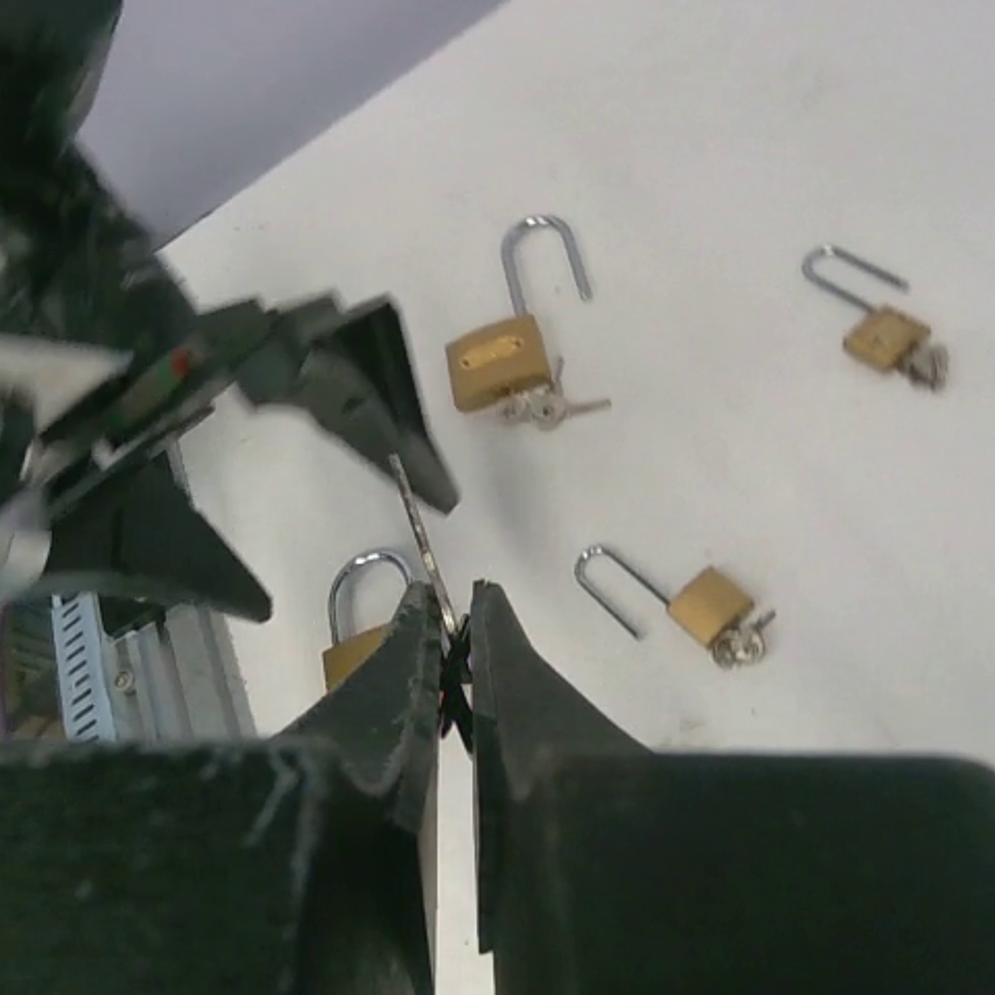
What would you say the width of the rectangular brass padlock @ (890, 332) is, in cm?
3.0 cm
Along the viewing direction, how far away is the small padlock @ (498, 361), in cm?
46.2 cm
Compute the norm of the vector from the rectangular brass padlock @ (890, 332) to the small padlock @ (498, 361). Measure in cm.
20.1 cm
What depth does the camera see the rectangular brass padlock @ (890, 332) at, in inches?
15.0 in
